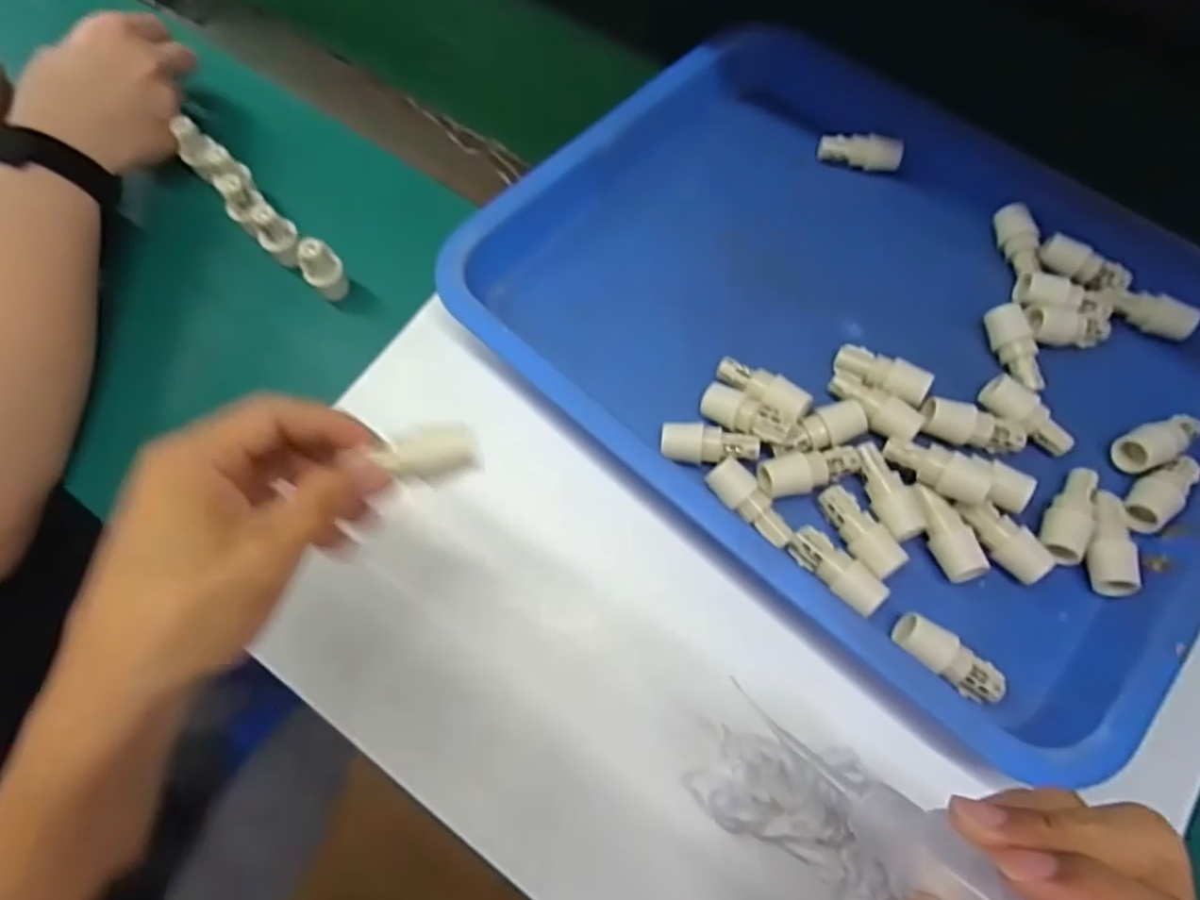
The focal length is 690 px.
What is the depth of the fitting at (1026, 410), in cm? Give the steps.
Edges: (986, 384), (1074, 444)
True span ~ 6.1 cm
Span in pixels = sqrt((1074 - 986)**2 + (444 - 384)**2) = 107 px
Distance from the camera = focal length * true span / span in pixels = 690 * 6.1 / 107 = 39.3 cm
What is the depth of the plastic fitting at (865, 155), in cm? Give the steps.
Edges: (819, 141), (902, 159)
True span ~ 5.9 cm
Span in pixels = sqrt((902 - 819)**2 + (159 - 141)**2) = 85 px
Distance from the camera = focal length * true span / span in pixels = 690 * 5.9 / 85 = 47.9 cm
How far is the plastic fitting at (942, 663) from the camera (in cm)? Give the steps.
Edges: (898, 618), (1002, 699)
True span ~ 6.5 cm
Span in pixels = sqrt((1002 - 898)**2 + (699 - 618)**2) = 132 px
Distance from the camera = focal length * true span / span in pixels = 690 * 6.5 / 132 = 34.0 cm
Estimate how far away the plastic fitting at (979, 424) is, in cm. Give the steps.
Edges: (920, 412), (1025, 434)
True span ~ 6.1 cm
Span in pixels = sqrt((1025 - 920)**2 + (434 - 412)**2) = 107 px
Distance from the camera = focal length * true span / span in pixels = 690 * 6.1 / 107 = 39.3 cm
